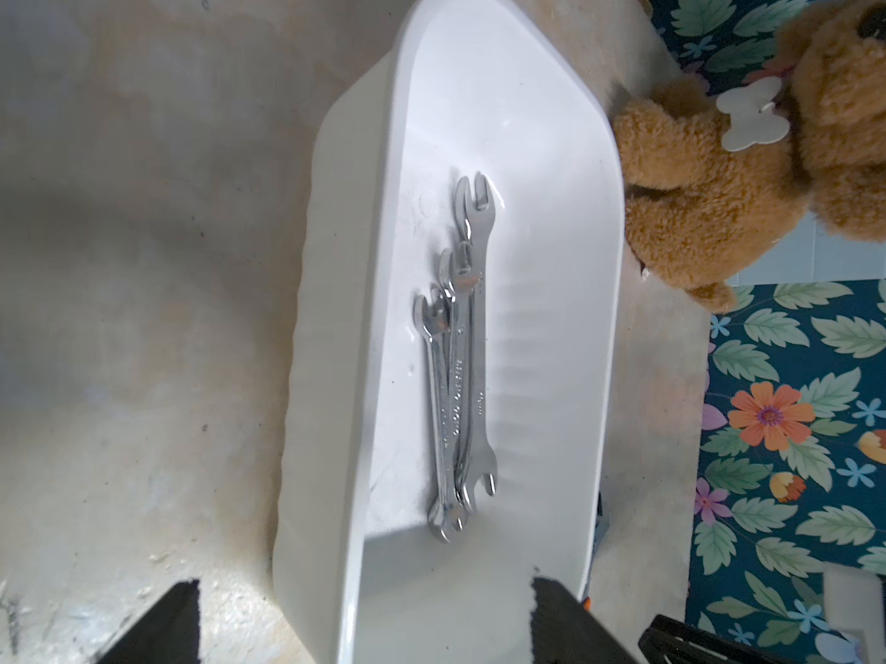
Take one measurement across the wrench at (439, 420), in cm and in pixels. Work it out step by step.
Physical size ≈ 12.2 cm
Edge pixels: (431, 301), (449, 542)
Size in the image = √((449 − 431)² + (542 − 301)²) = 242 px
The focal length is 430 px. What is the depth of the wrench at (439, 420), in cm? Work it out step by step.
Distance from the camera = focal length × physical size / size in the image = 430 × 12.2 / 242 = 21.7 cm
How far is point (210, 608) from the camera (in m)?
0.16
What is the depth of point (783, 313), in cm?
58.9
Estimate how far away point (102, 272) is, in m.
0.13
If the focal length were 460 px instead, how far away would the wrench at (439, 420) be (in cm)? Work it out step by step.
Distance from the camera = focal length × physical size / size in the image = 460 × 12.2 / 242 = 23.2 cm
